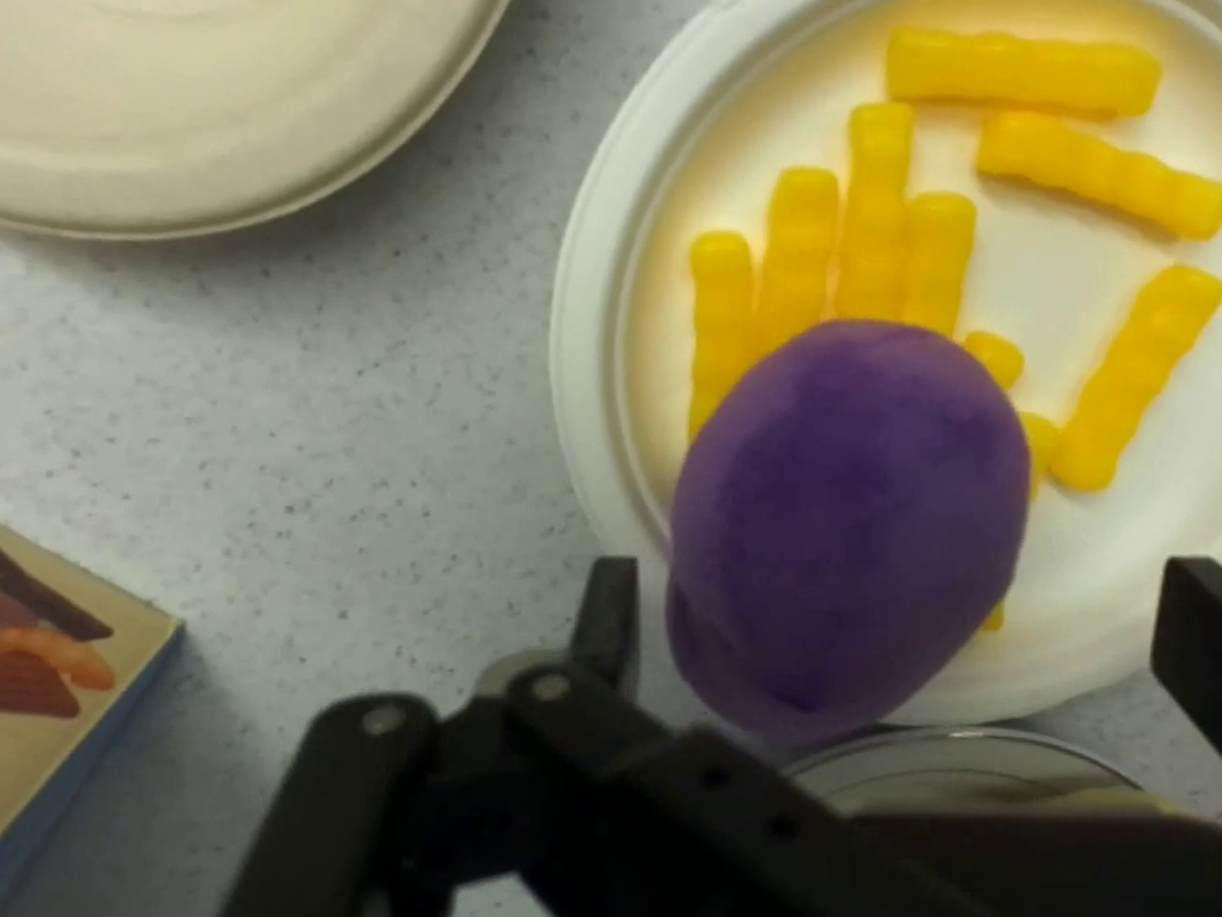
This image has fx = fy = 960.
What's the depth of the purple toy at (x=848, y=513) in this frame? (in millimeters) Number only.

146

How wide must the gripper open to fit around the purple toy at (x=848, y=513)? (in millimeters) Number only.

76

